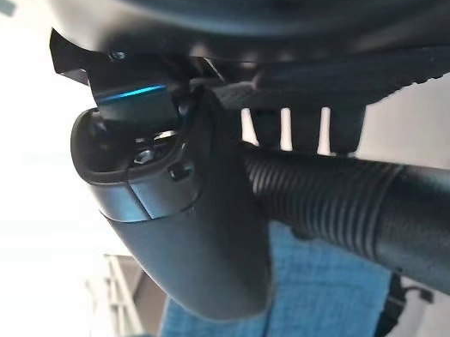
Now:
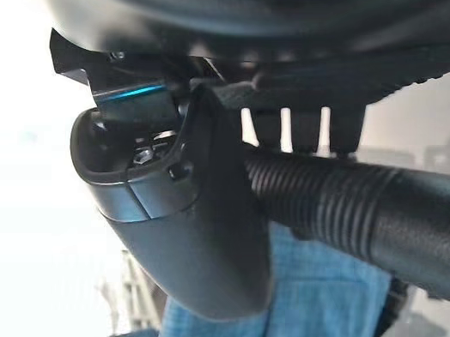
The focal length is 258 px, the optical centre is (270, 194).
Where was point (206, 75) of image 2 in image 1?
on the gripper
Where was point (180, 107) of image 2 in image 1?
on the gripper
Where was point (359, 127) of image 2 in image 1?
on the gripper
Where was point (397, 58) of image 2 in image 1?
on the gripper
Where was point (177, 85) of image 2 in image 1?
on the gripper
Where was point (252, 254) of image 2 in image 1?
on the gripper
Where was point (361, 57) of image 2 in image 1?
on the gripper
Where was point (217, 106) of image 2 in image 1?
on the gripper
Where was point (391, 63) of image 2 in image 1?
on the gripper
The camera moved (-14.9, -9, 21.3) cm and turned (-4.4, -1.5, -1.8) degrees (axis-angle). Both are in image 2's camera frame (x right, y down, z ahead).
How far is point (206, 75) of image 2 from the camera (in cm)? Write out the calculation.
Same point in image 1: it moves with the camera, so can't triangulate
Depth ≈ 7.2 cm
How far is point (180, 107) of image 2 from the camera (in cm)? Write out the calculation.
Same point in image 1: it moves with the camera, so can't triangulate
Depth ≈ 6.3 cm
